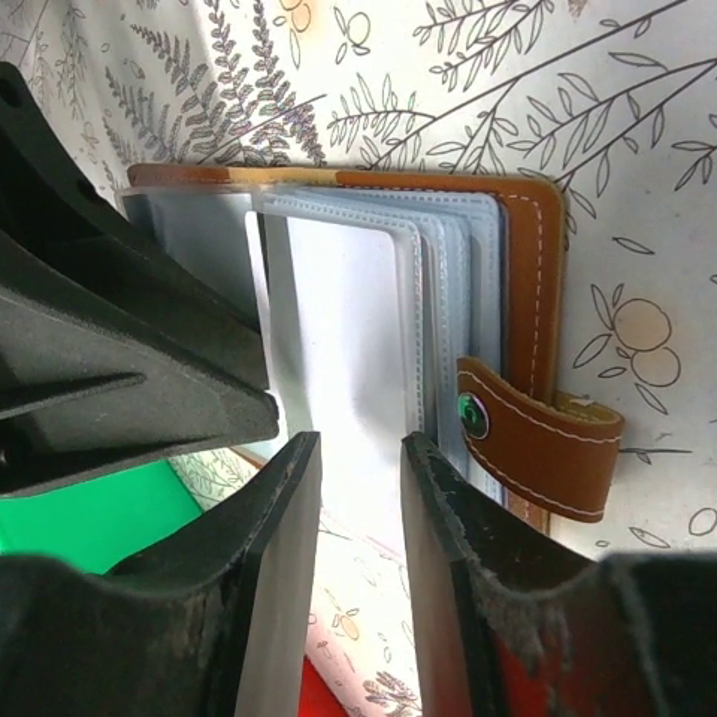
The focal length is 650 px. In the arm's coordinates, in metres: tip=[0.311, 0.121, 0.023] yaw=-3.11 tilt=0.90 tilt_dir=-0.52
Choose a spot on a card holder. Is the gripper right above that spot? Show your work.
Card holder: at (544, 441)
Where the gripper would land: (423, 412)
Error right in the picture ≈ 0.040 m
Error up in the picture ≈ 0.015 m, ignoring height (the point only appears below the landing spot because of the viewpoint)
Picture right, in the arm's axes = (cos(yaw), sin(yaw)) = (cos(-3.11), sin(-3.11)) = (-1.000, -0.032)
Picture up, in the arm's axes = (-sin(yaw), cos(yaw)) = (0.032, -1.000)
Move = error right × picture right + error up × picture up = 0.040 × (-1.000, -0.032) + 0.015 × (0.032, -1.000) = (-0.040, -0.016) m
New position = tip + move = (0.311, 0.121) + (-0.040, -0.016) = (0.271, 0.105) m
Distance to move = √((-0.040)² + (-0.016)²) = 0.043 m
Lined up (within 0.02 m)? 0.043 ≥ 0.02, so no
